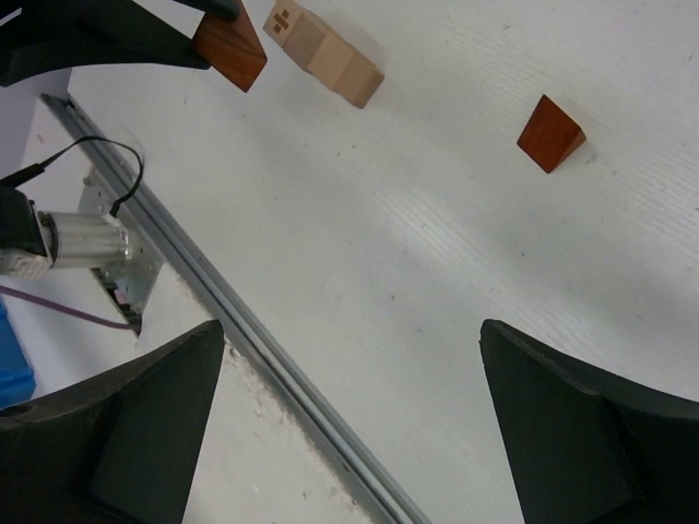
Tell me whether the reddish-brown wedge is left or right of the end effector. Answer in a sentence.
Answer:
Compared with the jaws, the reddish-brown wedge is off to the right.
Is the gap between the fingertips and the tan bar smaller than 4 in?
Answer:
no
The held block vs. the metal rail — which is nearer the gripper? Answer in a sentence.
Answer:
Comparing distances from the fingertips to the held block and to the metal rail, the shorter one belongs to the held block.
Tool tip moves 7 in along its heading. Still short of the reddish-brown wedge afterwards?
Answer:
no
